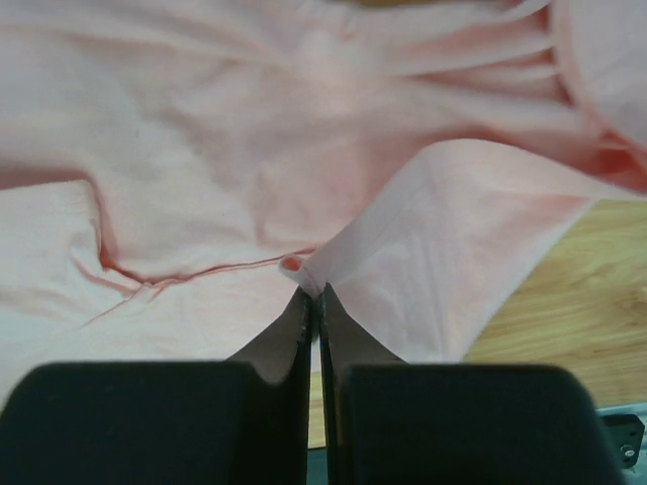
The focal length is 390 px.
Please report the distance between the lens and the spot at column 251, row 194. 250 mm
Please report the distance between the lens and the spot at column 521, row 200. 249 mm
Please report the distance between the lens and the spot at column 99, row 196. 267 mm
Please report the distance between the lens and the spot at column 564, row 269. 286 mm
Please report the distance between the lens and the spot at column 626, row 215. 265 mm
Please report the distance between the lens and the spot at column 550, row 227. 257 mm
